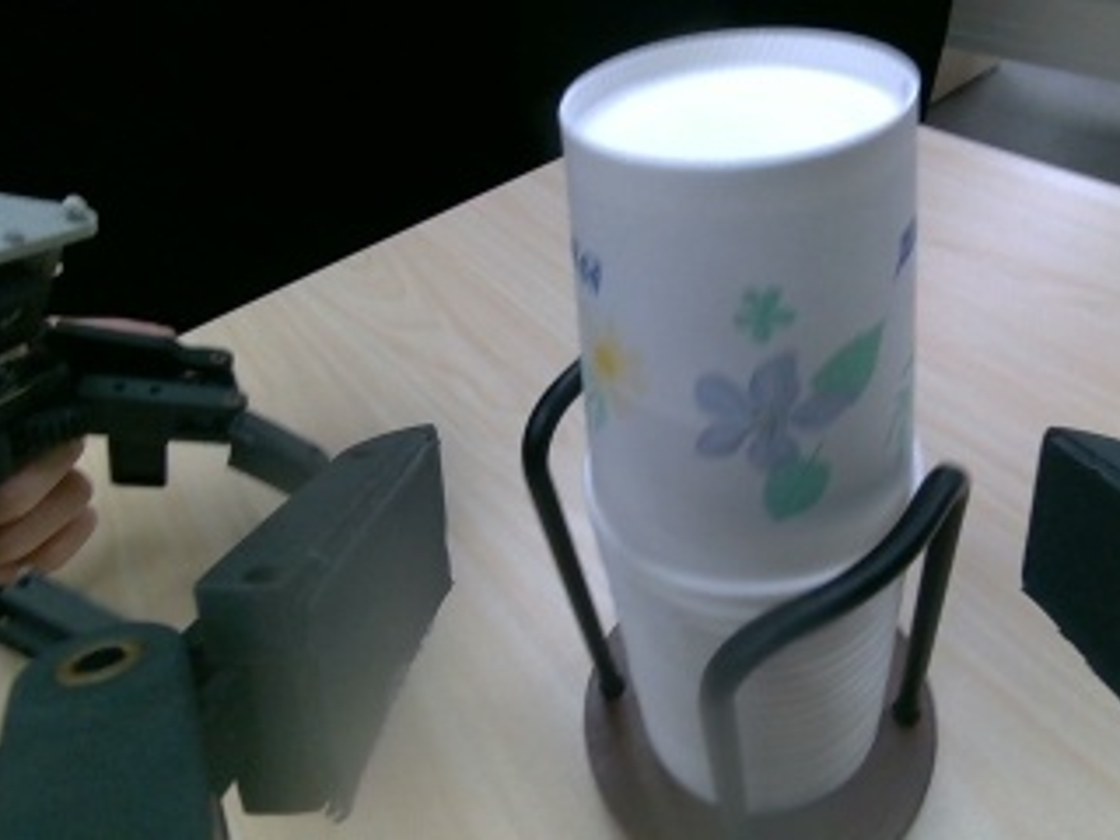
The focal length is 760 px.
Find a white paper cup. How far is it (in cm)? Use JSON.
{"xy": [736, 131], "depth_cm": 11.1}
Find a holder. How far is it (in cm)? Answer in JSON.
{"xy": [883, 796], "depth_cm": 20.8}
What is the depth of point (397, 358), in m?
0.399
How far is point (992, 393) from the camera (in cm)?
32.9
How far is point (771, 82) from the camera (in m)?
0.125
